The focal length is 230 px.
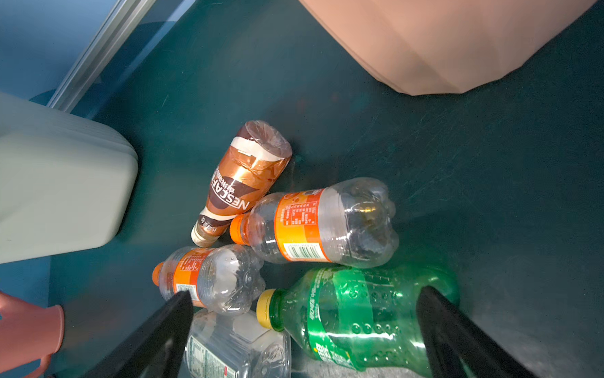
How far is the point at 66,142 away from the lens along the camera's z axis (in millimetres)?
315

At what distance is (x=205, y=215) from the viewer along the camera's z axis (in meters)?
0.259

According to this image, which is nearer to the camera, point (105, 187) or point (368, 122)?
point (368, 122)

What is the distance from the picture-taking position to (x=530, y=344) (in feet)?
0.514

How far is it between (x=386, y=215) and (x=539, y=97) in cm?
13.2

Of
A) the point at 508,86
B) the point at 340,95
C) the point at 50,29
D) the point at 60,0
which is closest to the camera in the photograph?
the point at 508,86

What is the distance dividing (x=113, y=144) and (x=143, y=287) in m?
0.236

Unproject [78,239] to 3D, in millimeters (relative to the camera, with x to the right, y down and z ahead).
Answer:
(-371, 77, 373)

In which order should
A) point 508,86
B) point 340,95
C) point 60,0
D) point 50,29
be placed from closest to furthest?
point 508,86, point 340,95, point 60,0, point 50,29

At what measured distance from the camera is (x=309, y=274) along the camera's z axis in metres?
0.192

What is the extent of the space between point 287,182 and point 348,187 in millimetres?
100

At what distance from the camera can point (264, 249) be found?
0.204 meters

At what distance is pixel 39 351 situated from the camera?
49.6cm

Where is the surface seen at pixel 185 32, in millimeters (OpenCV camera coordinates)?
(-215, -269, 395)

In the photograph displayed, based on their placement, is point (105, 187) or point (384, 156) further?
point (105, 187)

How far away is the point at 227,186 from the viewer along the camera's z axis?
0.222 m

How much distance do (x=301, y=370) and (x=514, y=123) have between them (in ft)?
0.882

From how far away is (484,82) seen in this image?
0.548 feet

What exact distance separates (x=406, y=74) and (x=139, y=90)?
529mm

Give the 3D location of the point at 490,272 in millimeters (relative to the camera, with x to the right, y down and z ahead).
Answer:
(132, 55, 168)

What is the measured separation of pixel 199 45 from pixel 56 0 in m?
0.226

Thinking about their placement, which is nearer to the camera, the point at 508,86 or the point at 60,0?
the point at 508,86

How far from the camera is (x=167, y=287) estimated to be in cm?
25.4
